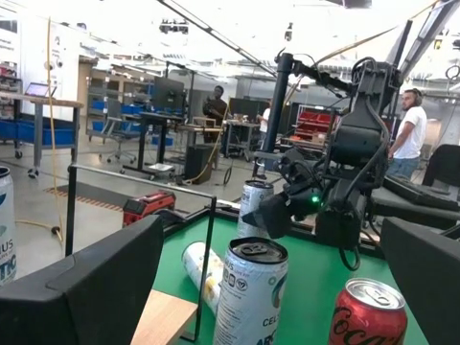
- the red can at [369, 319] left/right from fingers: Right 3.8 inches.
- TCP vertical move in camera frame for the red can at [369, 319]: Down.
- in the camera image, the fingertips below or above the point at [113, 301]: Above.
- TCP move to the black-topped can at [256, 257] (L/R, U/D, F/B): Left 0.0 inches; down 3.9 inches; forward 5.0 inches.
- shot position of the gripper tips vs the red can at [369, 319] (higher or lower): Higher.
